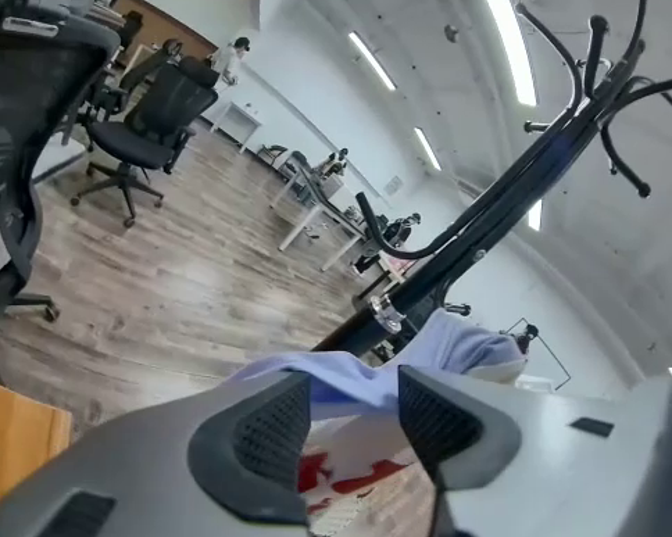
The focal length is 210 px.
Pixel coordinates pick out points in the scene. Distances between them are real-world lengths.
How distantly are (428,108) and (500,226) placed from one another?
491.0 cm

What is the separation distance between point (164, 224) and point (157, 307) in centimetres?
71.9

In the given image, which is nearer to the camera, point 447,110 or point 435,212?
point 447,110

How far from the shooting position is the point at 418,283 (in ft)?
0.751

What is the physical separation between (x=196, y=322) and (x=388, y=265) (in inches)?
78.21

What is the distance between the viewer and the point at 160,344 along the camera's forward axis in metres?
0.794

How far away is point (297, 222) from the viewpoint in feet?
11.350

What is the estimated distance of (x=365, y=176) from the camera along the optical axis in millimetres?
5317

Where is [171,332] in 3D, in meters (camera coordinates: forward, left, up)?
(0.880, 0.827, -0.316)

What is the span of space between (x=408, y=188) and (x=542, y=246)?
385.7 cm

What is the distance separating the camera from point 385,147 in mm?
4863

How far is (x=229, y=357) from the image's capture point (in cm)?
103.6

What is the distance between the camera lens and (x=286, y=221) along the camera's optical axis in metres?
3.110

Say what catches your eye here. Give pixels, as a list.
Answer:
- garment (461,347)

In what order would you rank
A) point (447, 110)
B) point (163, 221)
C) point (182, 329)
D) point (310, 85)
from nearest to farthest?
point (182, 329) → point (163, 221) → point (447, 110) → point (310, 85)

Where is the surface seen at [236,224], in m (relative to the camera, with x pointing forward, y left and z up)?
(2.019, 1.017, 0.454)

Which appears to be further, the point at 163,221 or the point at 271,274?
the point at 271,274

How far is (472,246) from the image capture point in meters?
0.201
